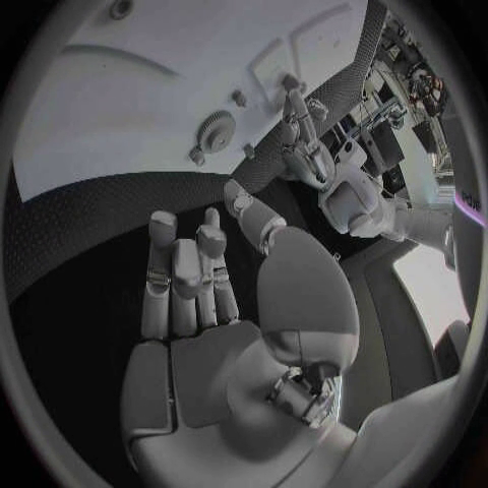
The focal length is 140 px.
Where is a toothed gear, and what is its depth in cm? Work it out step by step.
Position in the image: (218, 131)
Opposite edges: (201, 148), (232, 117)
Apparent size = sqrt((232 - 201)^2 + (148 - 117)^2) = 44 px
Real size: about 5.4 cm
Depth = focal length * real size / apparent size = 140 * 5.4 / 44 = 17.2 cm
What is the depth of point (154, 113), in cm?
9.5
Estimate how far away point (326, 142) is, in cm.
110.5
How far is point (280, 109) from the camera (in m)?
0.207
